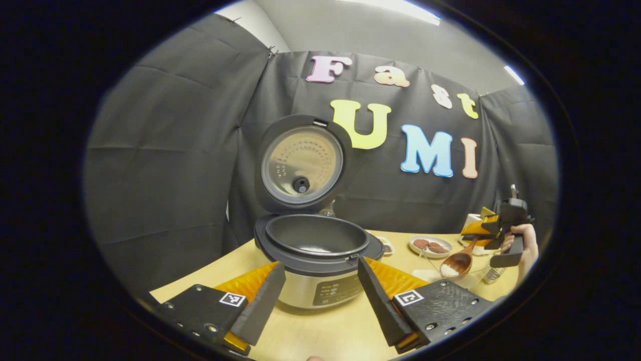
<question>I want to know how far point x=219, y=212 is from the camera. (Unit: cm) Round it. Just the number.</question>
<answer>71</answer>
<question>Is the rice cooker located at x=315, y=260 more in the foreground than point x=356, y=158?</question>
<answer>Yes</answer>
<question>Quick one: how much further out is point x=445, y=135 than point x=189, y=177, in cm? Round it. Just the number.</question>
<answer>21</answer>
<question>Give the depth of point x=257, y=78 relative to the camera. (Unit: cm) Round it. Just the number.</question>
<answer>85</answer>
